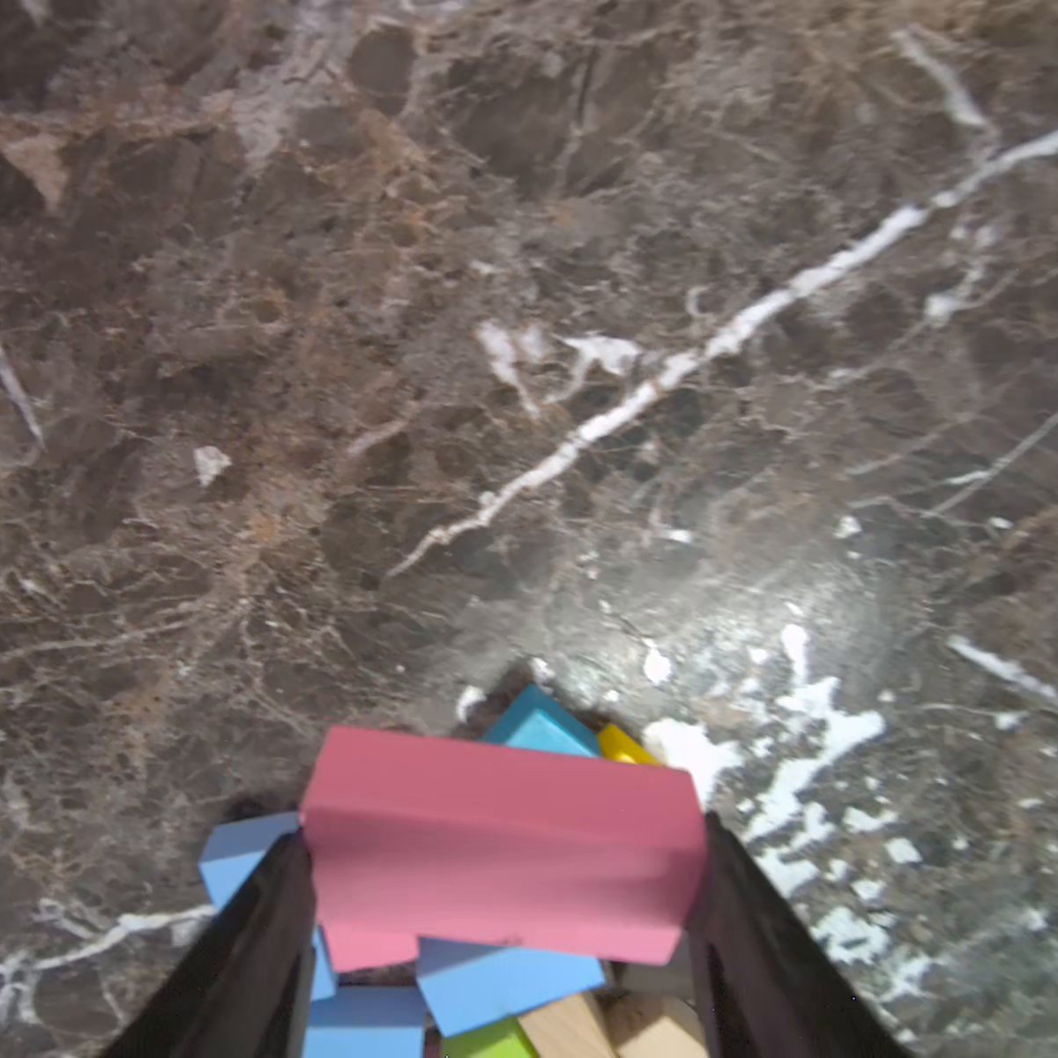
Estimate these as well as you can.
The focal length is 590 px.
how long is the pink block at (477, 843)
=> About 0.062 meters
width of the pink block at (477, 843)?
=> About 0.031 meters
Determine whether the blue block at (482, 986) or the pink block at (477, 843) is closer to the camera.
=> The pink block
